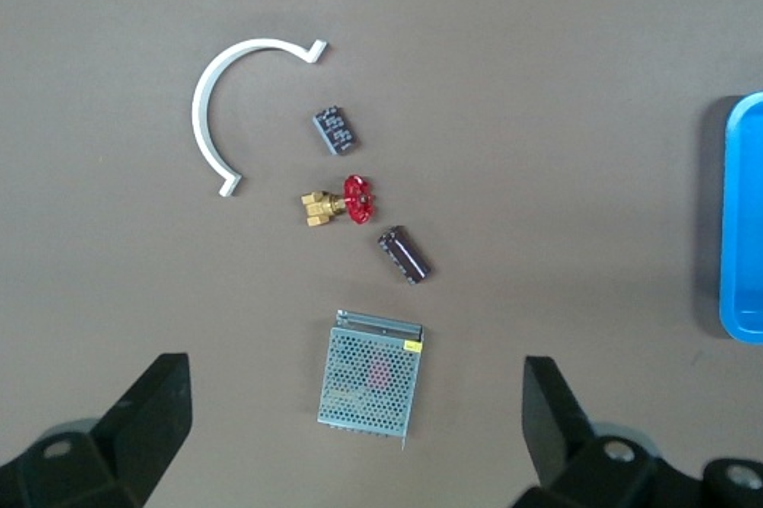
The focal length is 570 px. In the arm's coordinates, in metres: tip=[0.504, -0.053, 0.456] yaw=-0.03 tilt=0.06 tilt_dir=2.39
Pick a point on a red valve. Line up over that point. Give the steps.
Red valve: pixel (360, 200)
Spot straight below the gripper: (403, 210)
Offset right in the image ≈ -0.043 m
Offset up in the image ≈ 0.016 m
Image right, in the arm's axes = (cos(yaw), sin(yaw)) = (cos(-0.03), sin(-0.03)) = (1.000, -0.030)
Image up, in the arm's axes = (-sin(yaw), cos(yaw)) = (0.030, 1.000)
Move = offset right × image right + offset up × image up = -0.043 × (1.000, -0.030) + 0.016 × (0.030, 1.000) = (-0.043, 0.017) m
Target = tip + move = (0.504, -0.053) + (-0.043, 0.017) = (0.461, -0.036) m
Length of the move = √((-0.043)² + 0.017²) = 0.046 m
Lined up before moving (within 0.02 m)? 0.046 ≥ 0.02, so no
